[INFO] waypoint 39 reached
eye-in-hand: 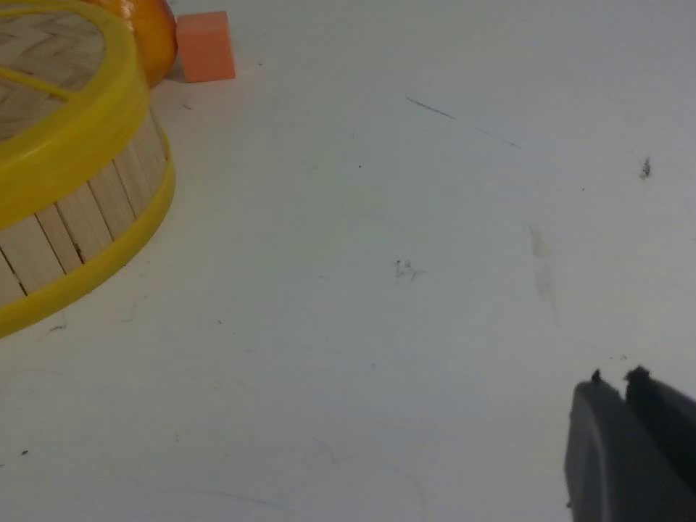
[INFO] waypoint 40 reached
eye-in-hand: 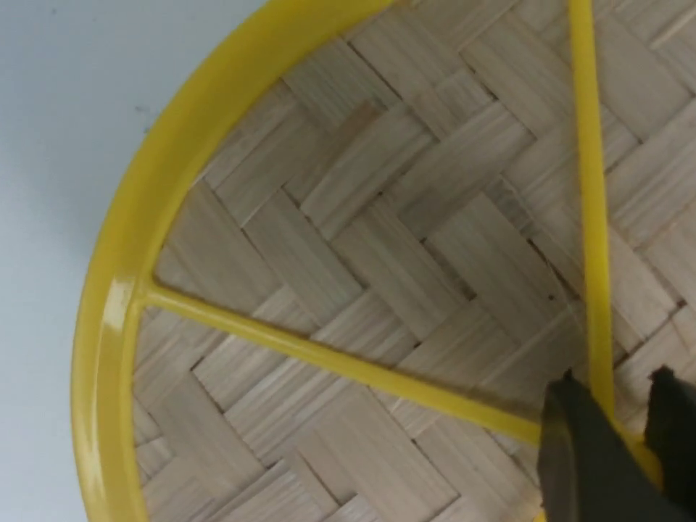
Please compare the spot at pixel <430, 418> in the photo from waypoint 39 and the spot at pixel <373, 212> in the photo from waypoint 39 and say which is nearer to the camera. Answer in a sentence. The spot at pixel <430, 418> in the photo from waypoint 39 is closest.
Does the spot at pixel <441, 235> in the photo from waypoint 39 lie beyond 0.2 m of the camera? Yes
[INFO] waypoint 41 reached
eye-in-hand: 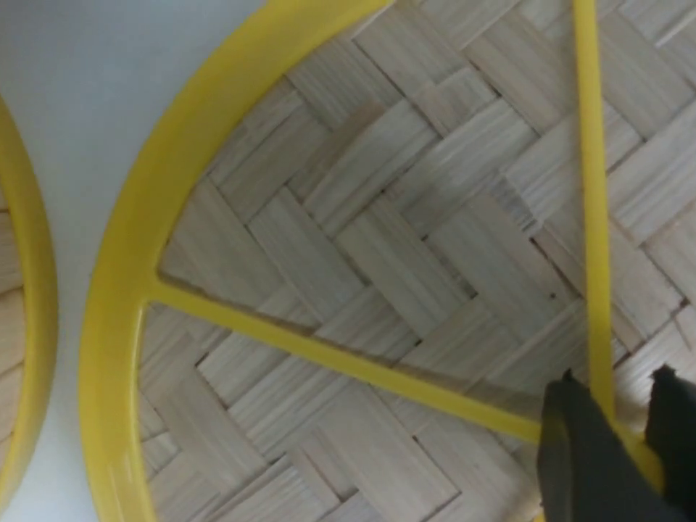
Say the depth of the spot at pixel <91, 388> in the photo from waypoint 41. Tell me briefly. About 0.156 m from the camera.
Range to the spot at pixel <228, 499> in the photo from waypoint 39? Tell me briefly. 0.237 m from the camera.
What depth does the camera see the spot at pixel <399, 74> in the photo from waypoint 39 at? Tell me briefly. 0.465 m, roughly.
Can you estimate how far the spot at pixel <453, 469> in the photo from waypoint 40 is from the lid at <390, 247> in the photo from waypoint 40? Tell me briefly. roughly 0.046 m
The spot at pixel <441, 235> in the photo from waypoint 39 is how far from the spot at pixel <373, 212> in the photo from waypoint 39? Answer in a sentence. It's about 0.041 m.
